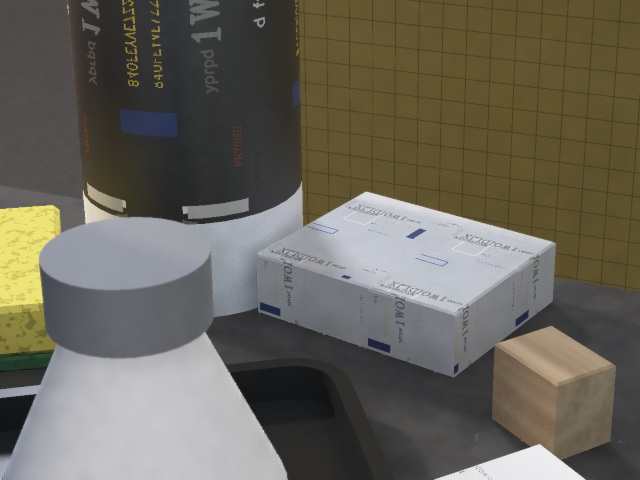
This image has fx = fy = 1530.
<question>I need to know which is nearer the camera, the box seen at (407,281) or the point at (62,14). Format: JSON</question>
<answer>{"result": "box seen at (407,281)"}</answer>
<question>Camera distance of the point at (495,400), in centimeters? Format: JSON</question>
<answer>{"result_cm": 51.9}</answer>
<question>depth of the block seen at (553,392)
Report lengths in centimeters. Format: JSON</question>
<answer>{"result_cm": 48.8}</answer>
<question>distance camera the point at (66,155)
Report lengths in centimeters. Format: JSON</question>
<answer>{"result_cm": 288.2}</answer>
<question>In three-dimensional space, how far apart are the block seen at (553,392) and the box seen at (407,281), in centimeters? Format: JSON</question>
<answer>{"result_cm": 9.1}</answer>
